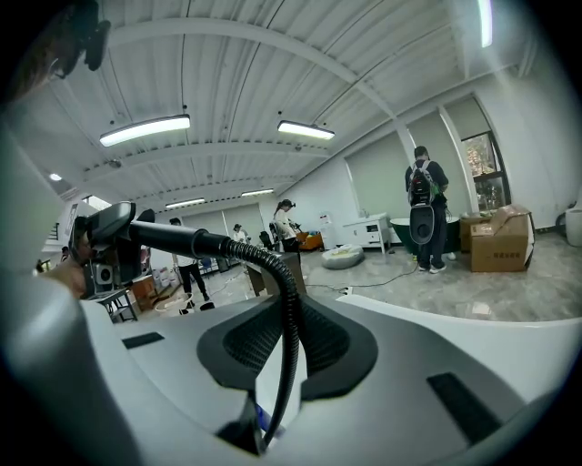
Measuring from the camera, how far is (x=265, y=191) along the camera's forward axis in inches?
176.09

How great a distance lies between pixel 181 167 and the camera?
2231 millimetres

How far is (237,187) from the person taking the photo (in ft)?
12.840

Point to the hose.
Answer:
(289, 300)

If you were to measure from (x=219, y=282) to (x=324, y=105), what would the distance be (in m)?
4.591

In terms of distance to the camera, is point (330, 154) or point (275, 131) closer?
point (275, 131)

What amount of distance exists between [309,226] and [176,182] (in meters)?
4.219

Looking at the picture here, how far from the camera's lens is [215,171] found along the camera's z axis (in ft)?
9.613

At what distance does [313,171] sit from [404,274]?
3.674 meters

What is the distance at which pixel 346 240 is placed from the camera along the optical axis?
3250 millimetres

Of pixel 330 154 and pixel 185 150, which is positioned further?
pixel 330 154

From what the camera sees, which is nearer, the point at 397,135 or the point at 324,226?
the point at 397,135

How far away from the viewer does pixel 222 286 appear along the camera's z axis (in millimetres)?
3099

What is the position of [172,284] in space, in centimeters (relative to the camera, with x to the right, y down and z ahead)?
(-400.1, 180.8, 348.2)

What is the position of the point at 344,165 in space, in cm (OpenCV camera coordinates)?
(129.5, -166.2, 326.5)

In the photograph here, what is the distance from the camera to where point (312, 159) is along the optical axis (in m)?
3.777

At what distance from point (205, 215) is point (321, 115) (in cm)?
437.2

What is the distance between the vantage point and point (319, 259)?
11.067 ft
